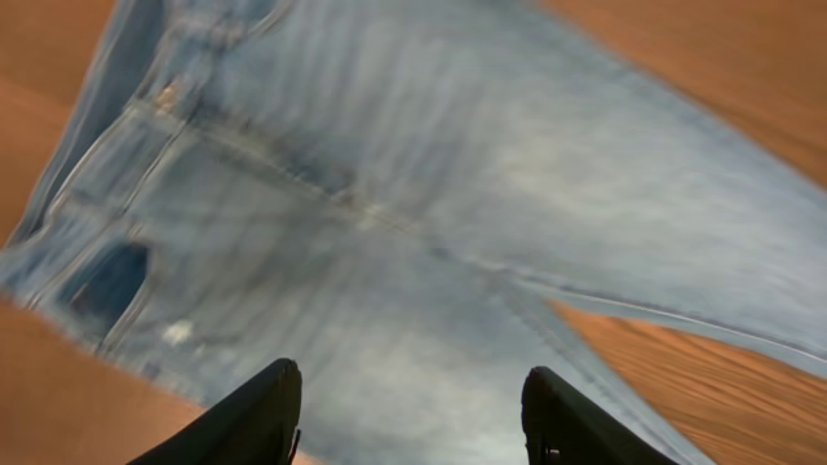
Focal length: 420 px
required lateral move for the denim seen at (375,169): left
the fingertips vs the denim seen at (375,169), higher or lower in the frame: lower
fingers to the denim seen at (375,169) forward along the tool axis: 267 mm
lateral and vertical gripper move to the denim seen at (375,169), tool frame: left 32 mm / down 34 mm
